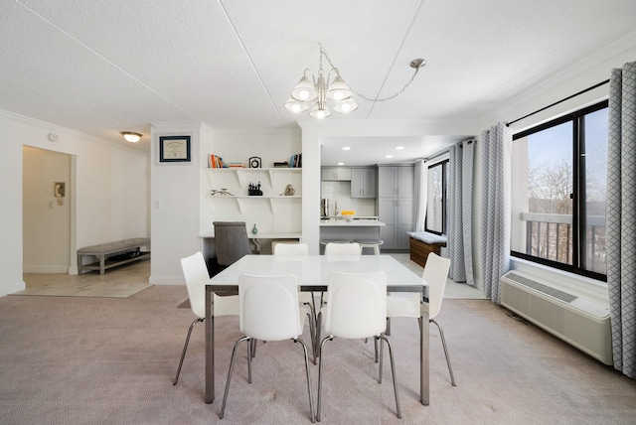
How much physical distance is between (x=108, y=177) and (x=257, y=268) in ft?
16.9

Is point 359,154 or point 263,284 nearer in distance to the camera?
point 263,284

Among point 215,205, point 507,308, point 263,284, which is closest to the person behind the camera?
point 263,284

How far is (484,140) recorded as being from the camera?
383 cm

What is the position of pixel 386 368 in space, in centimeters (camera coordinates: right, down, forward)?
(50, 114, 211)

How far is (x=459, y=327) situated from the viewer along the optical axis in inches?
112

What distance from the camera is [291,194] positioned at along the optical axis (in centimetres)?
471

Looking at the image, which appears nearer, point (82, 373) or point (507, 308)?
point (82, 373)

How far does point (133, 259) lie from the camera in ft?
18.6

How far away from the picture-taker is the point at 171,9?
1.81 meters

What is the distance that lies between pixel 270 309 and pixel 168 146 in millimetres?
3780

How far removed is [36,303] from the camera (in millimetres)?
3496

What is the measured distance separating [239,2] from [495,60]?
2080 millimetres

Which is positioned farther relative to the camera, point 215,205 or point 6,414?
point 215,205

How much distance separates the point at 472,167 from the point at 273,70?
314 cm

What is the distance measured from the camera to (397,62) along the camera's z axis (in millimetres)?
2471

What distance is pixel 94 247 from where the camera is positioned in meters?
5.04

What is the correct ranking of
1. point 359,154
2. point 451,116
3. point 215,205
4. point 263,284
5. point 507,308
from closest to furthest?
point 263,284 → point 507,308 → point 451,116 → point 215,205 → point 359,154

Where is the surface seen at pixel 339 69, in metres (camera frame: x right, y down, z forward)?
(0.19, -1.28, 2.58)

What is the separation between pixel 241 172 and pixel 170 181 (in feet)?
3.52

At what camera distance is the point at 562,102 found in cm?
271

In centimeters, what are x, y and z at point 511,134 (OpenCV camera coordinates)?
(230, -93, 344)

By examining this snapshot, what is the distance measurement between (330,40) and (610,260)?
2.57 metres
